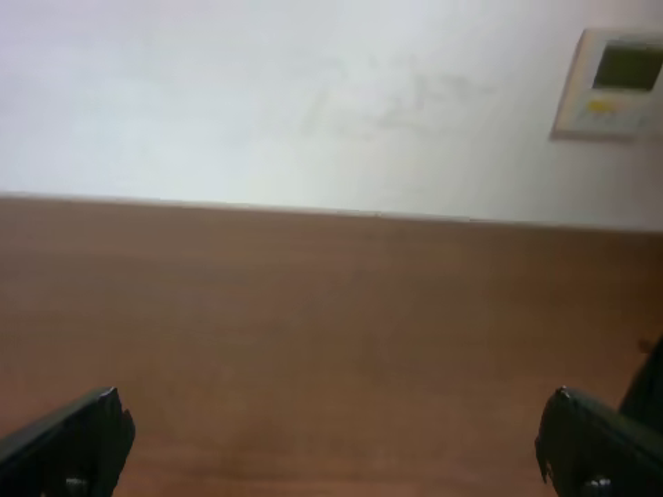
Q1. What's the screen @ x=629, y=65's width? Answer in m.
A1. Around 0.055 m across.

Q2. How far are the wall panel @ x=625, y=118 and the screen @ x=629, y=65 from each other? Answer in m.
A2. I'd say 0.067 m.

